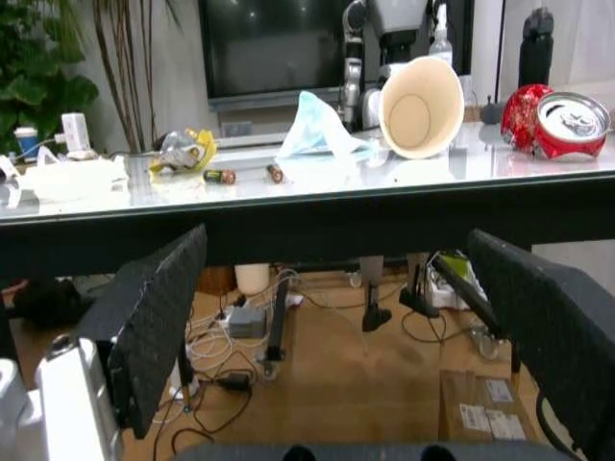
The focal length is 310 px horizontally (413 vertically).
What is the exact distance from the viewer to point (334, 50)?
2.316 metres

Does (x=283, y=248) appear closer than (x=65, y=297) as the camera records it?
Yes

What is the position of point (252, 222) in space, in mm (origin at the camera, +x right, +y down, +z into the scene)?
(-45, -6, 257)

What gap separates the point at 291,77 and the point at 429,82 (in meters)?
2.162

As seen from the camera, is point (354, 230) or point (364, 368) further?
point (364, 368)

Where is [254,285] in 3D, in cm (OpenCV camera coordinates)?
(-33.3, 25.7, 196.7)

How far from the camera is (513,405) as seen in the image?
0.849 metres

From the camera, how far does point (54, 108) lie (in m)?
2.177

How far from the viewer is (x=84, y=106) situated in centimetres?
229.6

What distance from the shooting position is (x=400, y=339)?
1.519 metres

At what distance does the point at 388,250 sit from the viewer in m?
0.267

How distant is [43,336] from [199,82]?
5.523ft

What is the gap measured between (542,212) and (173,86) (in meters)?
2.762

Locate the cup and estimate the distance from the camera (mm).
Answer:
(415, 93), 368 mm

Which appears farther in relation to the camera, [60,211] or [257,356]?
[257,356]

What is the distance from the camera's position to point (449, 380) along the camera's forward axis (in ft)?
3.109

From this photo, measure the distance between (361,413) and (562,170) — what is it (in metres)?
1.068

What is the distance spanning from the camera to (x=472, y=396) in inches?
34.99
